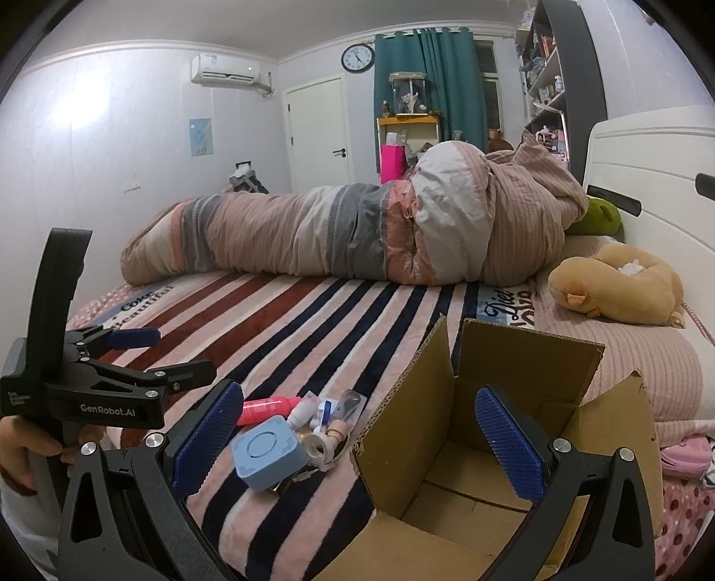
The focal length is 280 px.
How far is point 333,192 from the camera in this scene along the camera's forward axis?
2.379ft

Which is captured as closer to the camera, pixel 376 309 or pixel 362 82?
pixel 376 309

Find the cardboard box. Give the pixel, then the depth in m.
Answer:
(414,424), 0.187 m

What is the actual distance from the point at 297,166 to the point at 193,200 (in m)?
2.908

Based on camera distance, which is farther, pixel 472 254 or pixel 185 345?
pixel 472 254

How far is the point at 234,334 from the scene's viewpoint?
0.542 meters

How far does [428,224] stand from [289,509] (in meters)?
0.571

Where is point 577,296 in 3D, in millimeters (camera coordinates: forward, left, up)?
(348, -365, 14)

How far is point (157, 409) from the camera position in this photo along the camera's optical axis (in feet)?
0.329

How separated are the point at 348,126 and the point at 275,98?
3.770 ft

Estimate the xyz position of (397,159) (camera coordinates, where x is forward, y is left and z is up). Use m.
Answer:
(2.404, -0.394, 1.423)

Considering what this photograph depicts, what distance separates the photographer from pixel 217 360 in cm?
46.4

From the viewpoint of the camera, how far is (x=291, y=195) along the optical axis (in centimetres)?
75.0

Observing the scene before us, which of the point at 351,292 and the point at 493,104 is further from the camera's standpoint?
the point at 493,104

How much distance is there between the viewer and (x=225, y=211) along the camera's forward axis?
0.753m

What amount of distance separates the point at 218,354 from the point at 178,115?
2.707 meters

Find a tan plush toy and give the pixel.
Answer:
(617, 286)

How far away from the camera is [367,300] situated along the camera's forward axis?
0.651 meters

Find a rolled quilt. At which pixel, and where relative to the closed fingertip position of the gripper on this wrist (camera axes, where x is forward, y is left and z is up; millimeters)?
(358, 233), offset (530, -2, 213)

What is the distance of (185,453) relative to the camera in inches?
2.45
